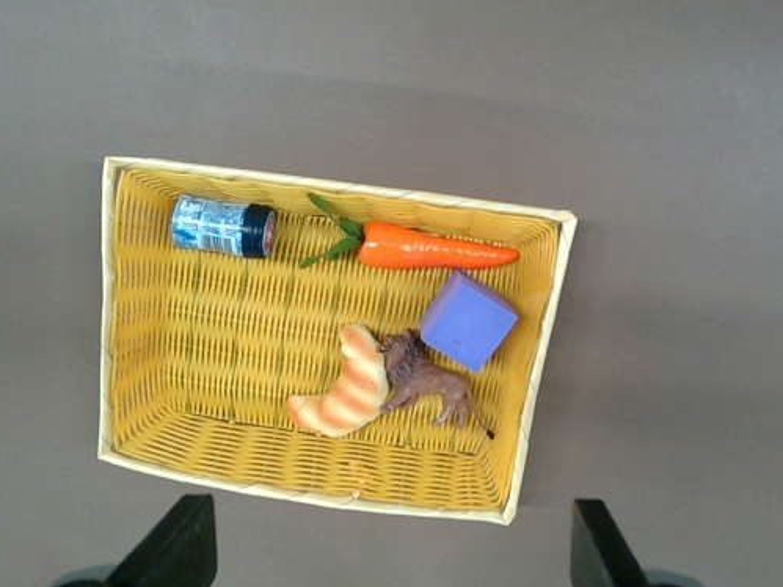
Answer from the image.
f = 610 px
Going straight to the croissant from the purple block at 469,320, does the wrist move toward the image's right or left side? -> Left.
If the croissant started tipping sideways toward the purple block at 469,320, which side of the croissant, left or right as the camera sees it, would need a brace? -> Right.
